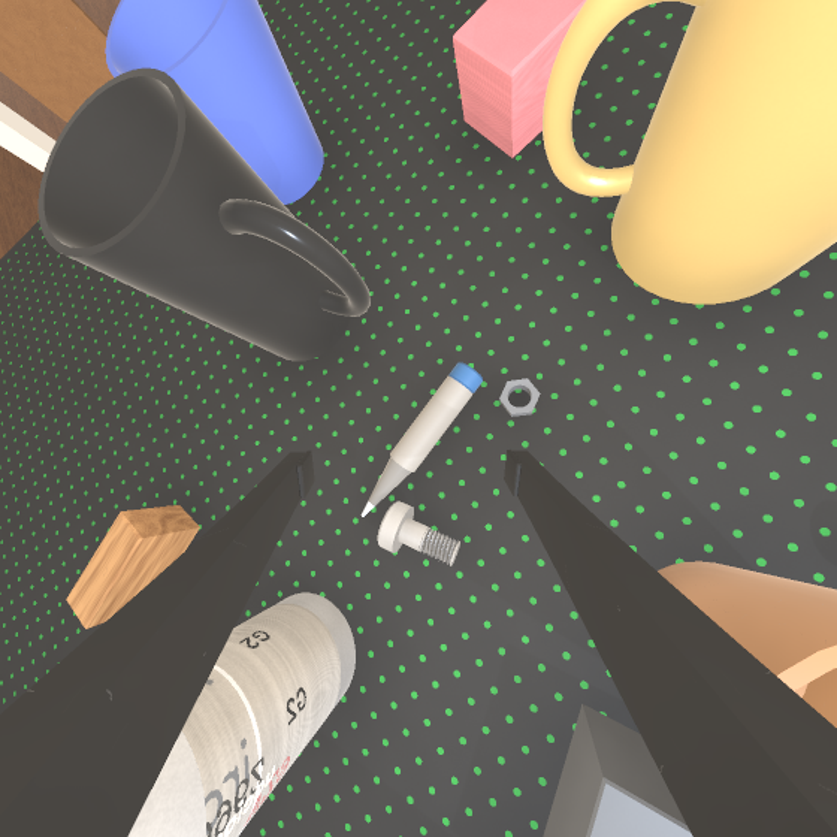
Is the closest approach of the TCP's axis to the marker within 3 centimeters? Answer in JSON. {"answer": true}
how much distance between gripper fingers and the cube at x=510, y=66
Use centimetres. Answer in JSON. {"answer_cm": 17.8}
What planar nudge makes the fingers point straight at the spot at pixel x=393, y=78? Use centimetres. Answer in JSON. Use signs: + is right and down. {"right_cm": -0.9, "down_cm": -20.6}
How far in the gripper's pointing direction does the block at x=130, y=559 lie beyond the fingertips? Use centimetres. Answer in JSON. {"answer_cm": 1.8}
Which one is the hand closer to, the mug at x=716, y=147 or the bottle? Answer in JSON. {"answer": "bottle"}
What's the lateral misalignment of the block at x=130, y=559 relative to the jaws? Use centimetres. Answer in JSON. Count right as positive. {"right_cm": -14.9}
